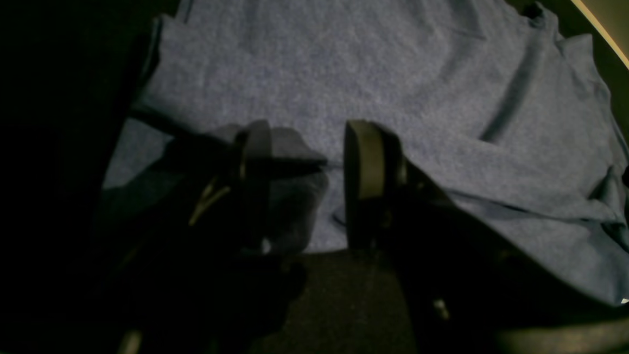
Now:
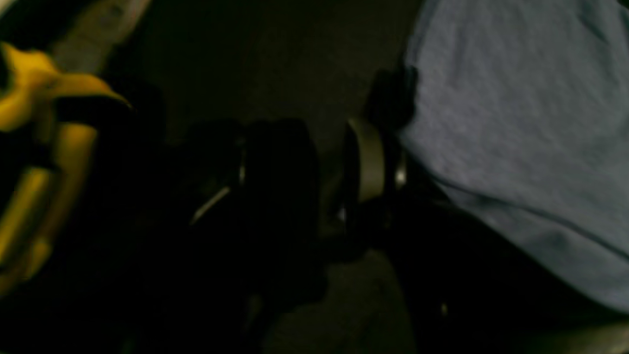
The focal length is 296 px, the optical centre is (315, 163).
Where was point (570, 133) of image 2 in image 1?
[390, 84]
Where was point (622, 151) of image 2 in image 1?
[442, 94]
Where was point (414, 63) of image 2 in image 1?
[184, 23]
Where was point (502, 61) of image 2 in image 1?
[305, 17]
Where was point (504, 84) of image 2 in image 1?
[312, 41]
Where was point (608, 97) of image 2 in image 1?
[422, 44]
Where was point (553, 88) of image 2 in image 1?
[367, 41]
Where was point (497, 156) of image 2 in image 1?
[305, 119]
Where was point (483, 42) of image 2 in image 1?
out of view
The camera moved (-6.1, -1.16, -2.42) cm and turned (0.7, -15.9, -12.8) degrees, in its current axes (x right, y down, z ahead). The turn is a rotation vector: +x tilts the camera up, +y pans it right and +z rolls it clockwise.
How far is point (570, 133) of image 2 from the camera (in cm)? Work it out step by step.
Match in image 1: (390, 84)
Lens distortion: small
With the camera's turn undone = (390, 84) rotated by (-0.7, 15.9, 12.8) degrees = (504, 109)
Shift in x = 504 - 570 = -66 px
Pixels from centre = 504 - 315 = 189 px
Depth = (focal length · move right - pixels from centre · move ahead) / shift = (296 · (-6.1) - 189 · (-2.42)) / (-66) = (-1805.6 - (-457.38)) / (-66) = -1348.22 / (-66) = 20.4 cm
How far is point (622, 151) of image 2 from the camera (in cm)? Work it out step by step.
Match in image 1: (442, 94)
Lens distortion: too large to triangulate
Depth by eye ≈ 20.5 cm
